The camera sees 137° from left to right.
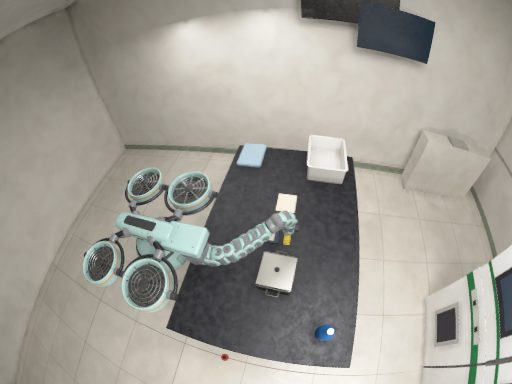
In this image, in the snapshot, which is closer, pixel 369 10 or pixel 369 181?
pixel 369 10

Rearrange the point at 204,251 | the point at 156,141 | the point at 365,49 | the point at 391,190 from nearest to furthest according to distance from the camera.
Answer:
1. the point at 204,251
2. the point at 365,49
3. the point at 391,190
4. the point at 156,141

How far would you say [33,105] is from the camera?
1592mm

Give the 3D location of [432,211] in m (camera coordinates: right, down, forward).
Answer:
(2.377, 0.263, 2.195)

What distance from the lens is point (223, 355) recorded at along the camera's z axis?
1507 millimetres

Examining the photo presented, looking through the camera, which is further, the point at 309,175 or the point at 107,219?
the point at 107,219

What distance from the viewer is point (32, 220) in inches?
71.88

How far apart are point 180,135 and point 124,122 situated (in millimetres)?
1186

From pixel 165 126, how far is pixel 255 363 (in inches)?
130.91

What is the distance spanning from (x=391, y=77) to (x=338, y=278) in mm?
2076

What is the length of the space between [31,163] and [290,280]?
344.7cm

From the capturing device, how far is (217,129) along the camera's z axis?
2927mm

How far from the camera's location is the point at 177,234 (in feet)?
3.01

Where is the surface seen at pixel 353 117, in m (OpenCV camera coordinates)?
(1.166, -0.891, 2.278)

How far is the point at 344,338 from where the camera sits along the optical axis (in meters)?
0.94

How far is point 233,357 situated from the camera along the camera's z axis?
58.75 inches

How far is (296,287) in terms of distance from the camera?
117.7cm

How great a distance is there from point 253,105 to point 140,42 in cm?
175.0

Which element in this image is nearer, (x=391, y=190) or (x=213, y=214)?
(x=213, y=214)

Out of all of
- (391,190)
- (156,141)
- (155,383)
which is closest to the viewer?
(155,383)

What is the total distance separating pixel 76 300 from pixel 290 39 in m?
3.93

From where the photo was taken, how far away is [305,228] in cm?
143.1

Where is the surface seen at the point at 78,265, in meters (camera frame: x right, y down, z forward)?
(-2.444, 1.012, 2.117)
